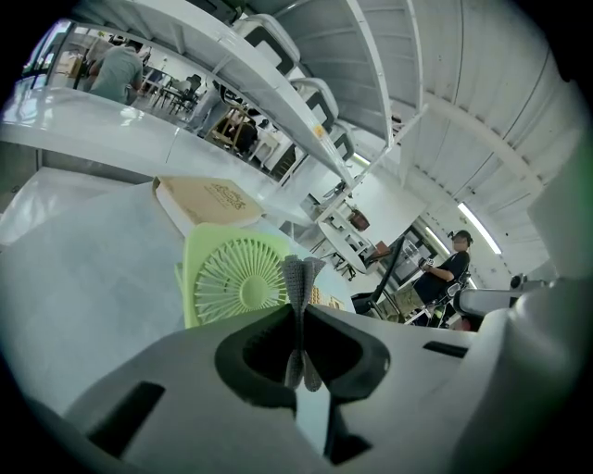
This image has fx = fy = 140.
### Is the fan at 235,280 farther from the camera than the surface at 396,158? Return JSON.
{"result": false}

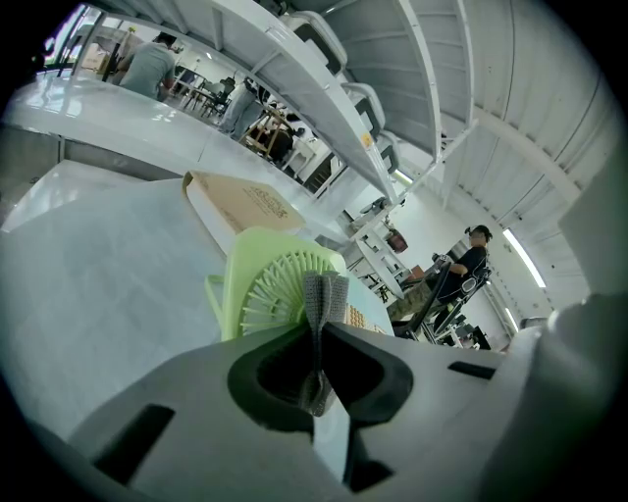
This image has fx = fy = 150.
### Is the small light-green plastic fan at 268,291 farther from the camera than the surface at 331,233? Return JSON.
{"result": false}

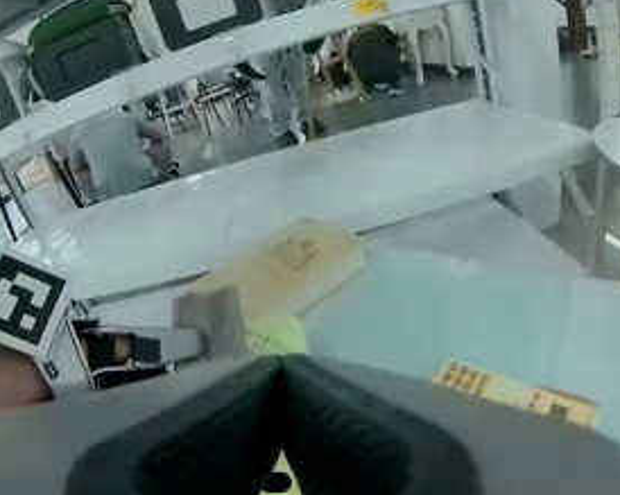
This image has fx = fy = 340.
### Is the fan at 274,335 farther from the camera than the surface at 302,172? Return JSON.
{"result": false}

